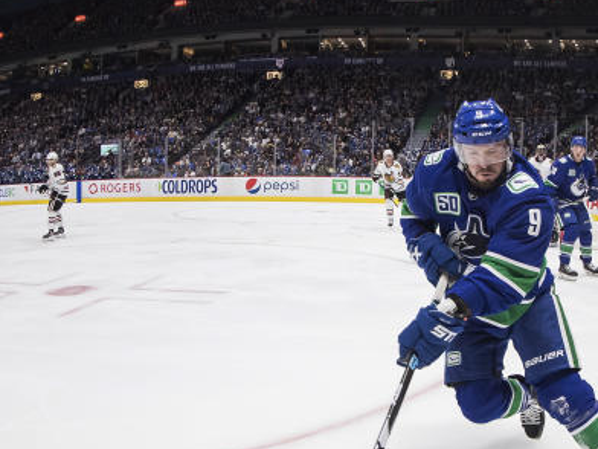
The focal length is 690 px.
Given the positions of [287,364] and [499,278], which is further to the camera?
[287,364]

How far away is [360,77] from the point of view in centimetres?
3218

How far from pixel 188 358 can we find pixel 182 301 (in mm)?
2042

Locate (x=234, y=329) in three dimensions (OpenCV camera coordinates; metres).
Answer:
(-0.51, 0.89, 5.89)

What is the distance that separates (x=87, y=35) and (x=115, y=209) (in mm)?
20270

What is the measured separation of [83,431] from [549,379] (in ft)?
8.18

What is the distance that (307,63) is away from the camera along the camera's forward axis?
33.3 m

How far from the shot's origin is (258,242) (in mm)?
11859

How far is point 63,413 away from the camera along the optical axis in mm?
4127

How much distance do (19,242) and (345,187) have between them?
11.4m

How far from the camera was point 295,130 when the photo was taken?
29.4 meters

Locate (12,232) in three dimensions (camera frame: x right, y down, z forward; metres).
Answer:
(-5.62, 0.25, 15.09)

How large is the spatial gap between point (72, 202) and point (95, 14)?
709 inches

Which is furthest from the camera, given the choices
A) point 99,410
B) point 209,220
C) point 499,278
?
point 209,220

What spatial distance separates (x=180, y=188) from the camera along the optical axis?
2434cm

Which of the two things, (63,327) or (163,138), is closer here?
(63,327)

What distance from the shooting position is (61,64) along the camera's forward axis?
41.2 m

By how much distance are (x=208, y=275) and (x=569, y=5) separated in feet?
86.7

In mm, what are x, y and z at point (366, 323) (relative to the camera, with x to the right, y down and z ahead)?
(612, 871, 5962)

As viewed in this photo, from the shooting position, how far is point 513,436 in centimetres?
344

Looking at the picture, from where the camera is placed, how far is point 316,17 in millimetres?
33171

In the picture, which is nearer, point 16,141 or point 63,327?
point 63,327

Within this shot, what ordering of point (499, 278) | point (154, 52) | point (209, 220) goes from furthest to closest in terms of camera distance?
point (154, 52)
point (209, 220)
point (499, 278)
